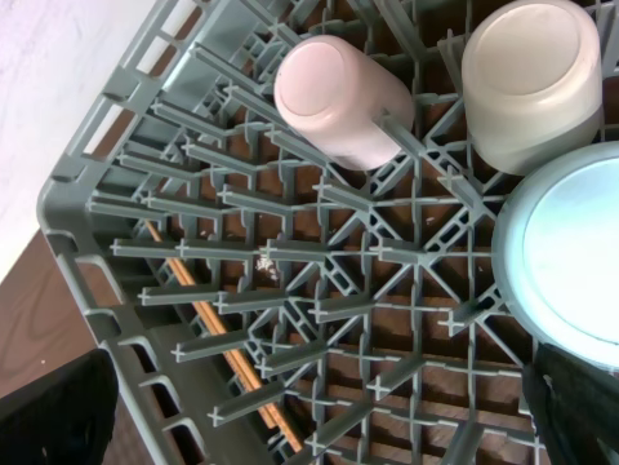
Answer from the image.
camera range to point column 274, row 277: 36.6 centimetres.
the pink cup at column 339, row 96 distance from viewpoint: 23.5 centimetres.
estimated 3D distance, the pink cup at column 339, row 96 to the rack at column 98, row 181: 28.5 centimetres.
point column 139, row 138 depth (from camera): 40.8 centimetres.
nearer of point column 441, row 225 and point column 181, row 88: Point column 441, row 225.
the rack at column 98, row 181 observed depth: 41.0 centimetres.
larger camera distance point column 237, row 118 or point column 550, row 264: Point column 237, row 118.
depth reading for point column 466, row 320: 26.5 centimetres.
